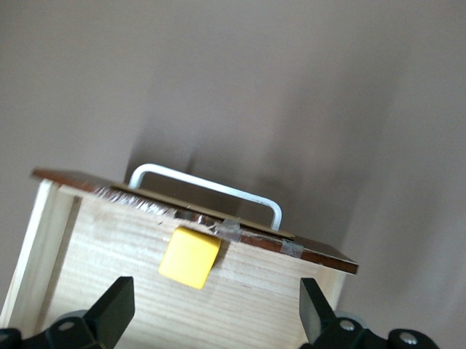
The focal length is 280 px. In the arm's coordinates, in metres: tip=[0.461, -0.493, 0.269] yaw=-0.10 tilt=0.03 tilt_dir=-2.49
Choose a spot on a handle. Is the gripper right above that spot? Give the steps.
Handle: pixel (148, 167)
Where the gripper would land: (226, 233)
Error right in the image ≈ -0.095 m
Error up in the image ≈ 0.057 m
Image right, in the arm's axes = (cos(yaw), sin(yaw)) = (cos(-0.10), sin(-0.10)) = (0.995, -0.100)
Image up, in the arm's axes = (-sin(yaw), cos(yaw)) = (0.100, 0.995)
Move = error right × image right + error up × image up = -0.095 × (0.995, -0.100) + 0.057 × (0.100, 0.995) = (-0.089, 0.066) m
Goal = tip + move = (0.461, -0.493) + (-0.089, 0.066) = (0.372, -0.427) m
Distance to move = √((-0.089)² + 0.066²) = 0.111 m
Lined up (within 0.02 m)? 0.111 ≥ 0.02, so no
